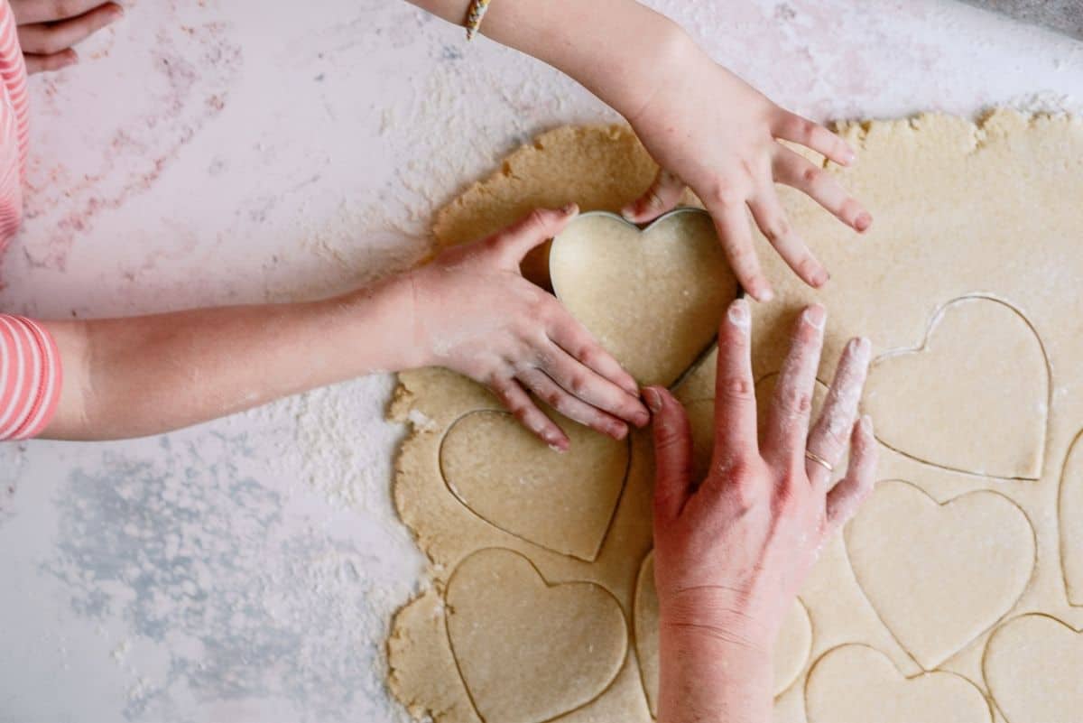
Can you tell how far the heart outline cut in dough at <940, 566> is from the camera? In centimetres, please.

59.1 cm

I'm checking: the point at <1032, 584> further than 90 cm from the camera? Return a boolean.

false

Can you estimate how far the heart outline cut in dough at <940, 566> is from the heart-shaped dough cutout at <535, 481>? In centimetres, please.

17.1 cm

How far into the scene is the heart-shaped dough cutout at <535, 481>, counting from the camera? In centimetres, please.

59.8 cm

Give the 3D distance separating the point at <1032, 584> and the point at <838, 410>. In centimetres, please.

11.1 cm

